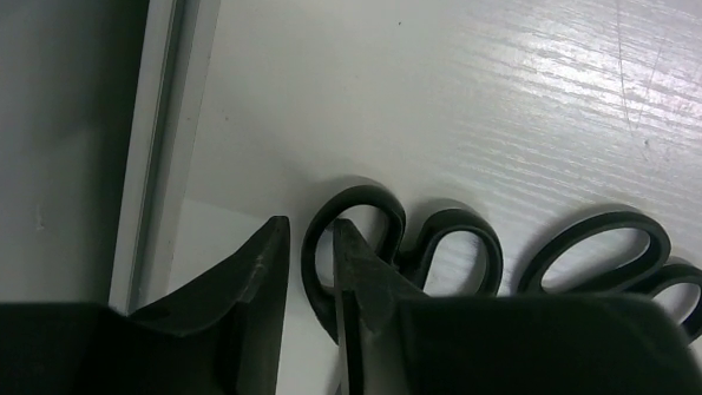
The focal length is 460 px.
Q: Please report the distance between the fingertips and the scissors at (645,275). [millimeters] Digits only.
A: 108
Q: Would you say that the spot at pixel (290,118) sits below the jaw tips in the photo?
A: no
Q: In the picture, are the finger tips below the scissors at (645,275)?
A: no
